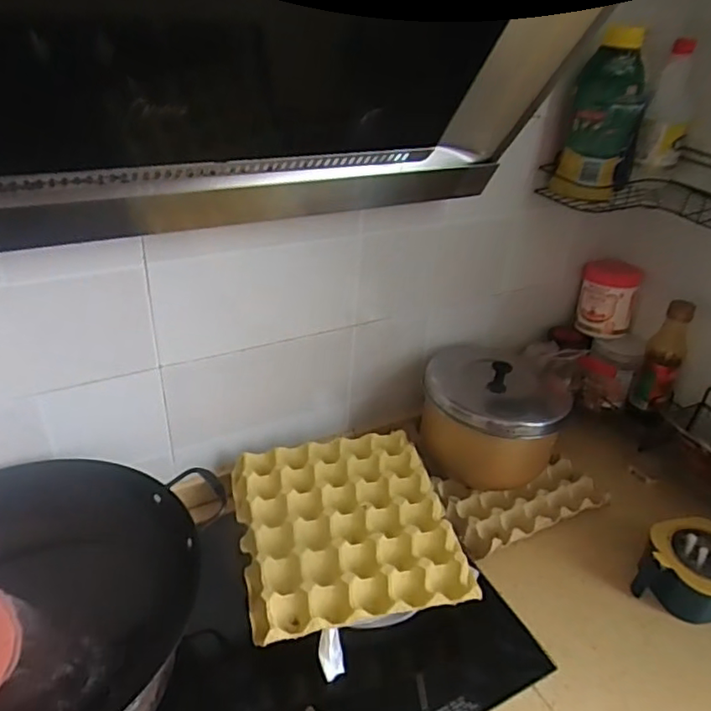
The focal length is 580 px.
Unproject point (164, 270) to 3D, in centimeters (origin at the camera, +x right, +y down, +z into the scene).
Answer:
(-24.2, -10.8, 73.6)

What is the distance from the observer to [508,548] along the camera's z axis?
2.953 feet

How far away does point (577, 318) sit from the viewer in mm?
1134

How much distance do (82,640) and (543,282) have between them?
918mm

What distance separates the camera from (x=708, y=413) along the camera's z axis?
100.8 centimetres

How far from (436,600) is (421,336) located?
1.491 feet

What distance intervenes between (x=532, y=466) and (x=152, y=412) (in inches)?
23.55

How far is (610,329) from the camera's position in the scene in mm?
1090

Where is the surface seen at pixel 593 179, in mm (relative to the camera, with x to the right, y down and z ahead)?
(367, -272, 898)

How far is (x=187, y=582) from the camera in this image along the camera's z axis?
0.67 m

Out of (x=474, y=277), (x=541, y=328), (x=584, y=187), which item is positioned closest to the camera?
(x=584, y=187)

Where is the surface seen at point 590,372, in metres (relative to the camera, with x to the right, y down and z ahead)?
(0.453, 0.033, 1.121)

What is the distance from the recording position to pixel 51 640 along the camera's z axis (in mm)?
659

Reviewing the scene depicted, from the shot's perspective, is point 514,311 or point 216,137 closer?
point 216,137

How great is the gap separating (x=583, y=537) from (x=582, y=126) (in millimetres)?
639

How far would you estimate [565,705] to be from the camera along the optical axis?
0.72 m

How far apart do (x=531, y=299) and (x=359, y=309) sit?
36.9 cm

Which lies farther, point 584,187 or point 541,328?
point 541,328

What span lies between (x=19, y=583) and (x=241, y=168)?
0.55 meters

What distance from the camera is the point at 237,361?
0.88 m

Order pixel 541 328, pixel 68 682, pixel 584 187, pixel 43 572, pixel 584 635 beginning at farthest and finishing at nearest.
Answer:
pixel 541 328, pixel 584 187, pixel 584 635, pixel 43 572, pixel 68 682

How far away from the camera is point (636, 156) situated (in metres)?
0.94

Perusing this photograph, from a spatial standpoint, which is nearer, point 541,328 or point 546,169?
point 546,169
